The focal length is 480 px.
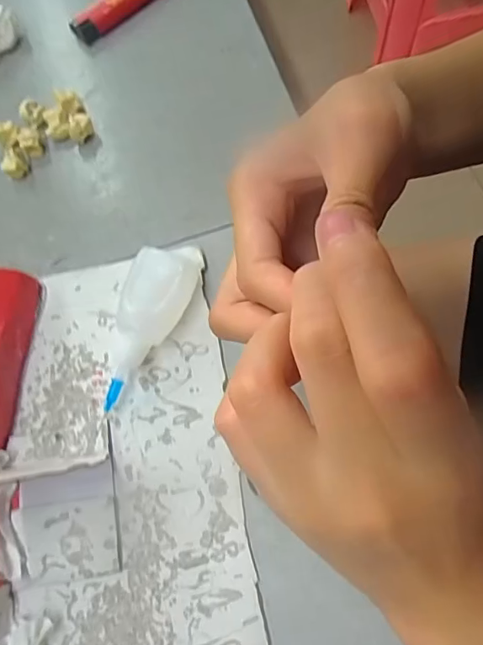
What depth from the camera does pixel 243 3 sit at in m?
0.369

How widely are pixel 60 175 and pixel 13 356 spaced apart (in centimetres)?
12.8

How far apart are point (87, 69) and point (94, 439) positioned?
0.262 meters

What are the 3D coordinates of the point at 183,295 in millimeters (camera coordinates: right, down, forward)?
(-30, -12, 264)

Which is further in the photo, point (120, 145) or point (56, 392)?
point (120, 145)

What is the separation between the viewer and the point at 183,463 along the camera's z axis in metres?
0.242

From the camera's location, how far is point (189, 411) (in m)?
0.253

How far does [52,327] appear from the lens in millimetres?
283

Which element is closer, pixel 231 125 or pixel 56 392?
pixel 56 392

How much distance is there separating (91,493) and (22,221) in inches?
6.97

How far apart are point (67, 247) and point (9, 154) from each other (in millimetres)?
72

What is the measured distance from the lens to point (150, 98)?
0.348 metres

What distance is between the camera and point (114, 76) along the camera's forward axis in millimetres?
355

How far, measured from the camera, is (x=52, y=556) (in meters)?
0.225

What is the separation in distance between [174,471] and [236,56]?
284mm

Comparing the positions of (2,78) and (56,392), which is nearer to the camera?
(56,392)

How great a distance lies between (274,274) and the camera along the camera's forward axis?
168 millimetres

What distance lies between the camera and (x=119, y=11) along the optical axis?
371 mm

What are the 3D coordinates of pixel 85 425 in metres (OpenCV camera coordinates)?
(-0.082, 0.058, 0.254)

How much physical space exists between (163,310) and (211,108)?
0.511 feet

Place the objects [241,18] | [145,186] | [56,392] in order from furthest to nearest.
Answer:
[241,18] > [145,186] > [56,392]

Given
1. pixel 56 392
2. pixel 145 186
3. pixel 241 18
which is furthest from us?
pixel 241 18

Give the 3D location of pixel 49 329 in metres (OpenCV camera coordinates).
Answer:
(-0.109, 0.008, 0.282)
